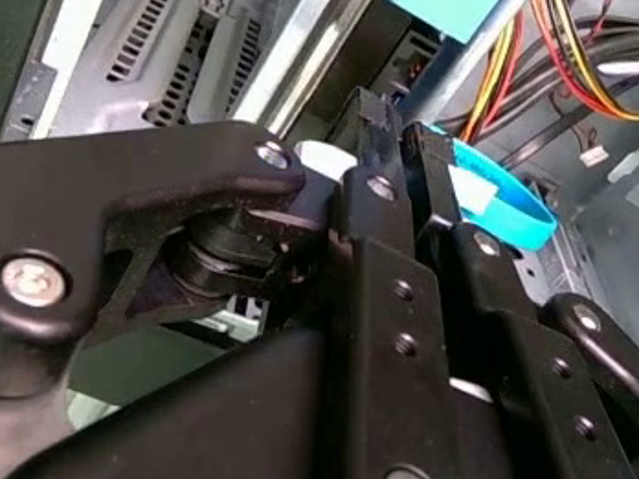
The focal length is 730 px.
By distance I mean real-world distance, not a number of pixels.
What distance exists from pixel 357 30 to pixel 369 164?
40mm

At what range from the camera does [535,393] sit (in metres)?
0.088

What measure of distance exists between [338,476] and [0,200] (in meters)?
0.045

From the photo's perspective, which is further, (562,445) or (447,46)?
(447,46)

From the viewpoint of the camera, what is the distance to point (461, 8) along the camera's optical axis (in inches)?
5.66

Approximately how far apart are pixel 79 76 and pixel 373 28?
0.090 meters

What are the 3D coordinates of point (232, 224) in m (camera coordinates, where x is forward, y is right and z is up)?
(0.109, -0.013, 0.002)

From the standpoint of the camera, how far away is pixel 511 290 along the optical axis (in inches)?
4.52

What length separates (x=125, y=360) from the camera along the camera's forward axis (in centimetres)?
18.8

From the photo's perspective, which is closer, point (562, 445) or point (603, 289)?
point (562, 445)

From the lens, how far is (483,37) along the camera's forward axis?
0.156m

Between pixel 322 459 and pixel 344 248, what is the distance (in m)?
0.037

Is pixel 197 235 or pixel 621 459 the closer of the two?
pixel 621 459

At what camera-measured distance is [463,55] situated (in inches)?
6.29

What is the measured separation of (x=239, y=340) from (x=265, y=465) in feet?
0.394

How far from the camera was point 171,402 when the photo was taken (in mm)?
71

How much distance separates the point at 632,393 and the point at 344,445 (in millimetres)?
59

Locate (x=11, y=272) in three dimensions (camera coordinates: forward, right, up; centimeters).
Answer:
(7.0, -3.0, -0.3)

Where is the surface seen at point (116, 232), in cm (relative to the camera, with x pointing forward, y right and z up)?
(8.8, -2.4, 0.1)

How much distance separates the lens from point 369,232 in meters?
0.108

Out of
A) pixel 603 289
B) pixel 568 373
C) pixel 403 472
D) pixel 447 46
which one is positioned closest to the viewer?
pixel 403 472

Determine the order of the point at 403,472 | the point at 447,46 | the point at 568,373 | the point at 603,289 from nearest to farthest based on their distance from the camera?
the point at 403,472 → the point at 568,373 → the point at 447,46 → the point at 603,289

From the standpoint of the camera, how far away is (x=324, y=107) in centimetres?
16.4
